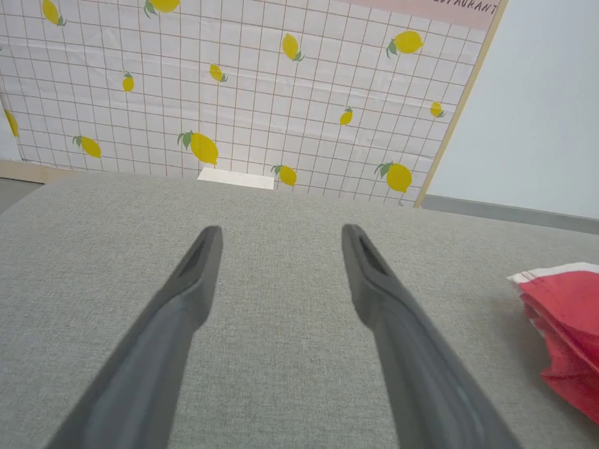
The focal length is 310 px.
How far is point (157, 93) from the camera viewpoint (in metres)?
0.768

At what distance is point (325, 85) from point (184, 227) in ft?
2.057

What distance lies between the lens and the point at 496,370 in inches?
9.26

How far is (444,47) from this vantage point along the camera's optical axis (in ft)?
2.484

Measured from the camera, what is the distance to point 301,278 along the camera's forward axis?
0.275 m

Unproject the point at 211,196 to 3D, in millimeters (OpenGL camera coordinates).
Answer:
(-110, 35, -374)

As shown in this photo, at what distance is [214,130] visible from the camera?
0.836 m

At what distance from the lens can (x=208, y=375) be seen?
0.624 ft

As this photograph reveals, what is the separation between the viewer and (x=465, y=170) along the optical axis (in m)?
1.129

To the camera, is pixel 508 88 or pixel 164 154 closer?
pixel 164 154

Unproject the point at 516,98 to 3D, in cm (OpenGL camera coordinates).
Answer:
(67.3, 39.4, -99.2)

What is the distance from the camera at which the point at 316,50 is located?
742 mm

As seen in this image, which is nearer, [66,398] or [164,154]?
[66,398]

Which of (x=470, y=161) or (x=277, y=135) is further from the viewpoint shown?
(x=470, y=161)

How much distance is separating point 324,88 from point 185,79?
36.1cm

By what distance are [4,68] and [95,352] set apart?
95.9 centimetres

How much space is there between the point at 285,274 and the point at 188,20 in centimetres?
71.0
